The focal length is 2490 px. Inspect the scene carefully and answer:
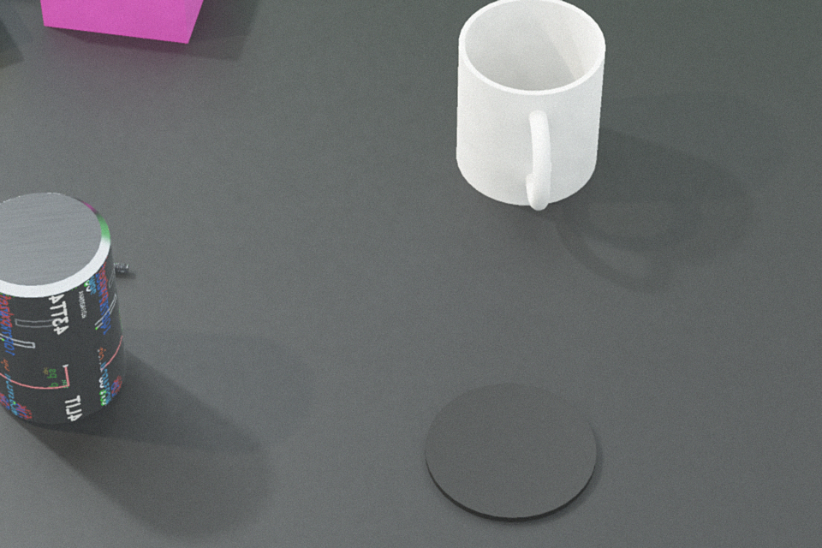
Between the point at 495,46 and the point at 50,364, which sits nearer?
the point at 50,364

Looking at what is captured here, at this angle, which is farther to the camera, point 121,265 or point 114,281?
point 121,265

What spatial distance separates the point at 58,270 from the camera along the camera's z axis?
126.7 centimetres

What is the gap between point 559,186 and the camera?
4.740ft

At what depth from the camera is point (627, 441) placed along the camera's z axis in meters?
1.33

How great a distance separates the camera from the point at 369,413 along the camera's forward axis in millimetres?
1345

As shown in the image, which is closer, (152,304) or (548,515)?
(548,515)

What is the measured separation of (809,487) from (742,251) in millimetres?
171

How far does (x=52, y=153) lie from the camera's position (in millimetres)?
1479

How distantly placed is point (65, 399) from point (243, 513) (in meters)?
0.11

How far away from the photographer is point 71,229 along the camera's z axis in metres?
1.29

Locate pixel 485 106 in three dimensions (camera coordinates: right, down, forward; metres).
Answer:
(0.042, -0.095, 1.406)

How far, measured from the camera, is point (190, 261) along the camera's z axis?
1421 millimetres

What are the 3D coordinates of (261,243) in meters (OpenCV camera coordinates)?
(-0.086, -0.017, 1.430)

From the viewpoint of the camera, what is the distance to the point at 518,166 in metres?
1.43

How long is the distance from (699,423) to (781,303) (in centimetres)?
10.1

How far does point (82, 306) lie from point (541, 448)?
25.4cm

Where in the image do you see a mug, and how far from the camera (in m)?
(529, 126), 1.404 m
